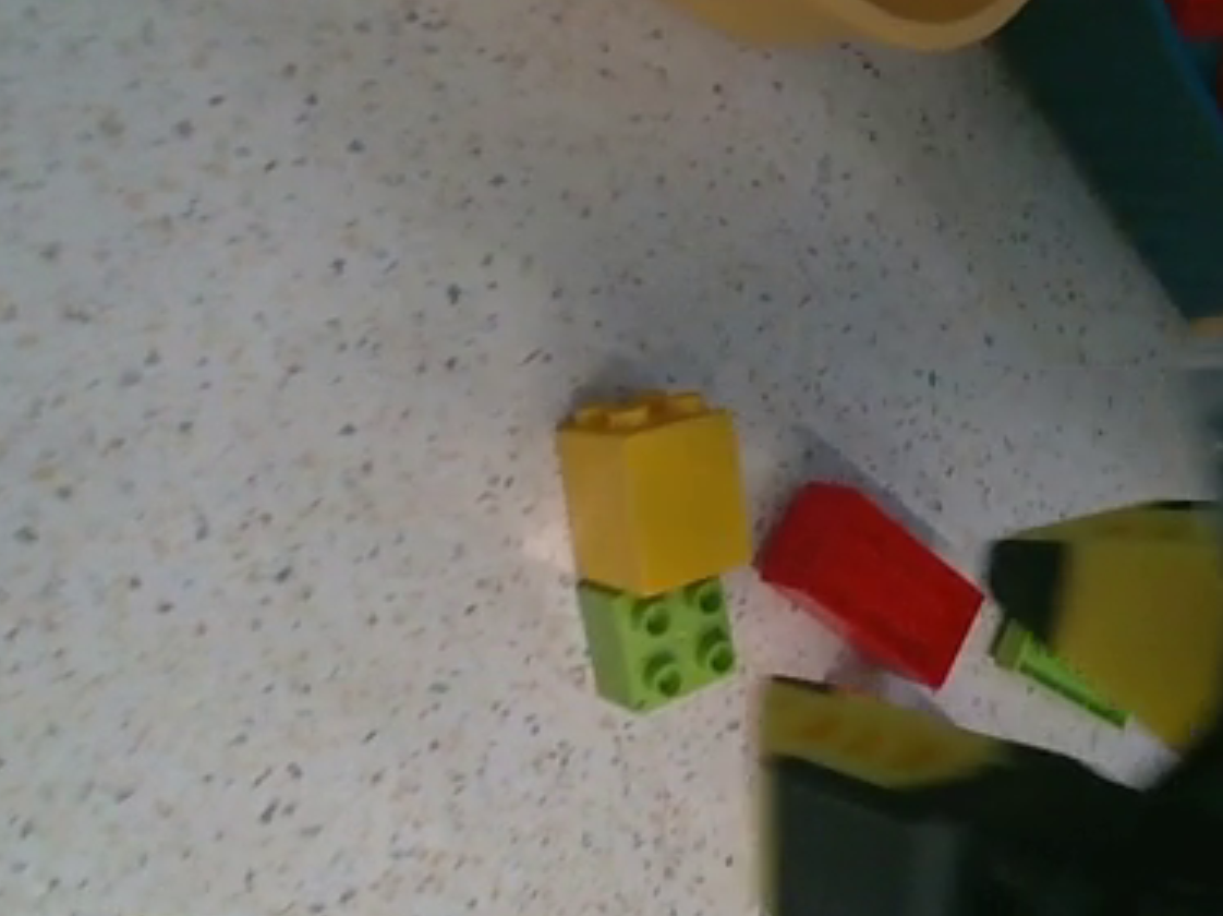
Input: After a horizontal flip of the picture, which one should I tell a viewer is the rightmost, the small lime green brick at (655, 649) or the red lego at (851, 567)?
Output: the small lime green brick
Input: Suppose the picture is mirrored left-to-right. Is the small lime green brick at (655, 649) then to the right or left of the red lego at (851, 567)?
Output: right
